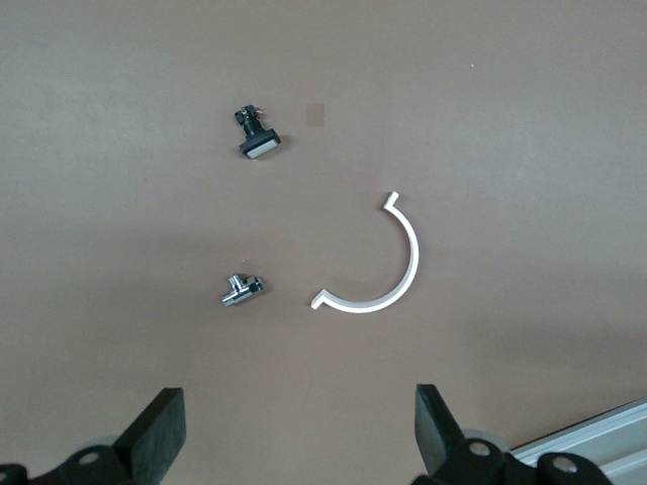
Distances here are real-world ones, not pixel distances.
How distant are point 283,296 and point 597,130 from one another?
19.03 inches

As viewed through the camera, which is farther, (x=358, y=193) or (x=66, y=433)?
(x=66, y=433)

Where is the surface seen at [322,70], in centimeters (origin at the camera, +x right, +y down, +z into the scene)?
(-0.5, -23.5, 51.9)

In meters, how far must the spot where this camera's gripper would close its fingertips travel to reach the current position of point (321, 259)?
0.393

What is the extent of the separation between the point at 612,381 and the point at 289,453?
49.0cm

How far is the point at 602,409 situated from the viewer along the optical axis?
574 mm

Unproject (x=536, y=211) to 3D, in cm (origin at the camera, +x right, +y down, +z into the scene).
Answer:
(28.9, -4.9, 53.7)

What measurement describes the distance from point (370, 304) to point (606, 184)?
0.360m

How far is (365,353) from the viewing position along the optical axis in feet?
1.881

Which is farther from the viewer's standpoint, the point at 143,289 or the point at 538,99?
the point at 143,289

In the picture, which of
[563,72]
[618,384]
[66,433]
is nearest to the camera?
[563,72]

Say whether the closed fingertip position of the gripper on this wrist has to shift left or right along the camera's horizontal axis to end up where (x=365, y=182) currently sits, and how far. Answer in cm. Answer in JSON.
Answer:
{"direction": "right", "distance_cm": 6.4}

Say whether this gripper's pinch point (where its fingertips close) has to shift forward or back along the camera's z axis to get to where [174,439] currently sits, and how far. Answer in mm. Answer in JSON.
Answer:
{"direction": "back", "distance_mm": 23}

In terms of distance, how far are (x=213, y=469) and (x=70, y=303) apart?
0.335 m

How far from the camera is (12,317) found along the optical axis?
58.2 centimetres

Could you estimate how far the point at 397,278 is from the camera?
1.822 ft

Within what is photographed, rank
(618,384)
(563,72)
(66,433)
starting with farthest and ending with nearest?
1. (66,433)
2. (618,384)
3. (563,72)

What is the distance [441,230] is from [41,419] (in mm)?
670

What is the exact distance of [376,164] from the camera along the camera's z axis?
21.03 inches

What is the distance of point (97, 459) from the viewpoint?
0.336 feet

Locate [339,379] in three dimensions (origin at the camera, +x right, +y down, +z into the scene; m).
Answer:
(0.019, 0.197, 0.581)

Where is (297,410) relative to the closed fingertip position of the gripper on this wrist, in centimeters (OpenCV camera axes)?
(-3.3, 18.5, 42.5)

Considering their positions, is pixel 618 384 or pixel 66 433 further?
pixel 66 433

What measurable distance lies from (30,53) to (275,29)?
33.4 centimetres

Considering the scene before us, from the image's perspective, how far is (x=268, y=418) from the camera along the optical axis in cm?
59.3

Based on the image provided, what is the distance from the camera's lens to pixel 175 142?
1.767 feet

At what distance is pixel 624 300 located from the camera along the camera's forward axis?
0.550 metres
